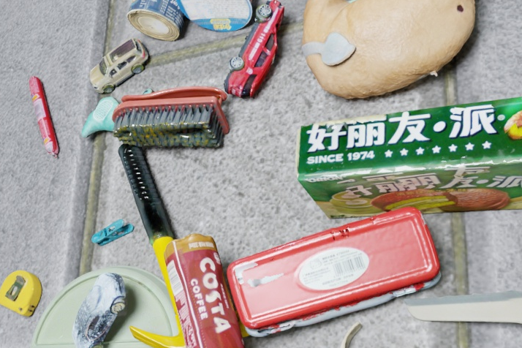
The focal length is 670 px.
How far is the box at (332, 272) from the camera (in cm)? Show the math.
Edges: (234, 303), (433, 242)
Real size across the line of sight ~ 21.0 cm
Size in pixels = sqrt((433 - 234)**2 + (303 - 242)**2) = 208 px
Depth = focal length * real size / size in pixels = 670 * 21.0 / 208 = 67.6 cm
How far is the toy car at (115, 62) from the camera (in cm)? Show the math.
Edges: (91, 85), (146, 48)
Real size across the line of sight ~ 9.0 cm
Size in pixels = sqrt((146 - 91)**2 + (85 - 48)**2) = 66 px
Depth = focal length * real size / size in pixels = 670 * 9.0 / 66 = 91.4 cm
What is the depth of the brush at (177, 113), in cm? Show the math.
Edges: (112, 118), (227, 119)
Real size across the line of sight ~ 14.1 cm
Size in pixels = sqrt((227 - 112)**2 + (119 - 118)**2) = 115 px
Depth = focal length * real size / size in pixels = 670 * 14.1 / 115 = 82.1 cm
